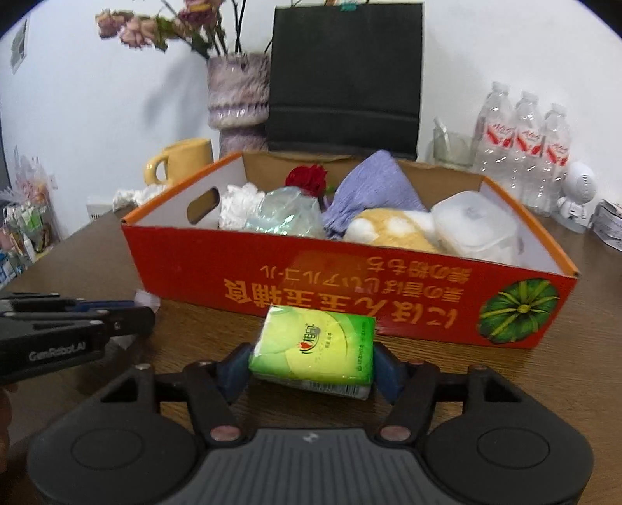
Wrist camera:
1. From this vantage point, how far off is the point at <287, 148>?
roughly 46.5 centimetres
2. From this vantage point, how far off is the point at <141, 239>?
roughly 18.2 centimetres
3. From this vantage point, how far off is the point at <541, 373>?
roughly 15.4 centimetres
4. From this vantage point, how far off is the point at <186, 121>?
roughly 61.6 centimetres
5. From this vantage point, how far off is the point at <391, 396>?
roughly 10.1 centimetres
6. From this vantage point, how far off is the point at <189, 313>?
roughly 20.8 centimetres
